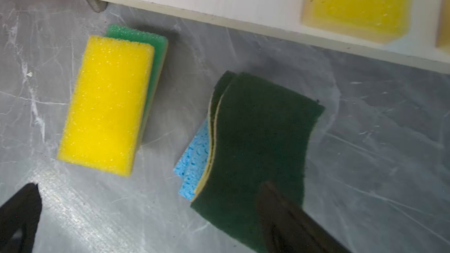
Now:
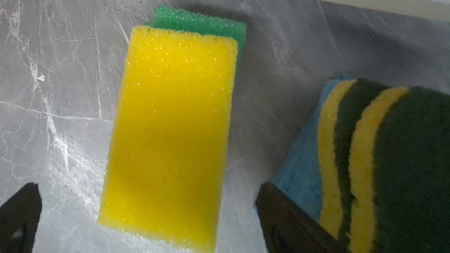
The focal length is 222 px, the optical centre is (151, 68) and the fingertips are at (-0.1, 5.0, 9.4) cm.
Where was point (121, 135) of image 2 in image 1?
[75, 103]
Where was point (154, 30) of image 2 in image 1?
[101, 38]
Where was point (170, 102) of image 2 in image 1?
[108, 82]
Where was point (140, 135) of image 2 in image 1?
[87, 102]
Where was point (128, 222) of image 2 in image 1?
[76, 157]
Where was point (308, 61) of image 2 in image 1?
[217, 65]
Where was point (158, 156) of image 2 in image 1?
[97, 115]
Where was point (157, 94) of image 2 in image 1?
[100, 77]
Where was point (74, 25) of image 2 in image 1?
[56, 37]
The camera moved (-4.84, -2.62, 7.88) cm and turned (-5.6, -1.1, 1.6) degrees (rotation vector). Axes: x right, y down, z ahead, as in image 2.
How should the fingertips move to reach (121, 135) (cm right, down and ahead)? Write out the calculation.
Same point in image 1: (75, 103)
Lens distortion: small
With the camera's turn undone = (75, 103) rotated by (5.6, 1.1, -1.6) degrees = (81, 83)
Parallax in y = 83 - 135 = -52 px
Pixels from centre = 83 - 68 = 15 px
Depth = (focal length * move down - pixels from centre * move ahead) / parallax = (222 * (-2.62) - 15 * 7.88) / (-52) = (-581.64 - 118.2) / (-52) = -699.84 / (-52) = 13.5 cm
Right of the camera ~ -1.9 cm
Down from the camera ~ 3.8 cm
From the fingertips = (right, down, depth) - fingertips = (-1.9, 3.8, 13.5) - (-0.1, 5.0, 9.4) = (-1.8, -1.2, 4.1) cm
If I closed now, would that point be between the fingertips? no
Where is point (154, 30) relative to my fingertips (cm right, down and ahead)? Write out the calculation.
Same point in image 1: (101, 38)
Lens distortion: small
With the camera's turn undone = (101, 38) rotated by (5.6, 1.1, -1.6) degrees = (103, 17)
Parallax in x = 103 - 154 = -51 px
Pixels from centre = 103 - 151 = -48 px
Depth = (focal length * move right - pixels from centre * move ahead) / parallax = (222 * (-4.84) - (-48) * 7.88) / (-51) = (-1074.48 - (-378.24)) / (-51) = -696.24 / (-51) = 13.7 cm
Right of the camera ~ 0.1 cm
Down from the camera ~ -2.2 cm
From the fingertips = (right, down, depth) - fingertips = (0.1, -2.2, 13.7) - (-0.1, 5.0, 9.4) = (0.2, -7.2, 4.3) cm
If I closed now, would that point be between the fingertips? no
